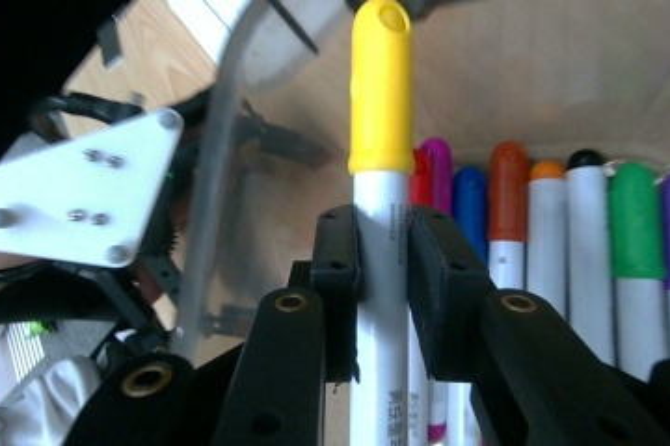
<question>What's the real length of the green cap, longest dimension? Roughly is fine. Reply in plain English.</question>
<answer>Best guess, 5 centimetres.</answer>
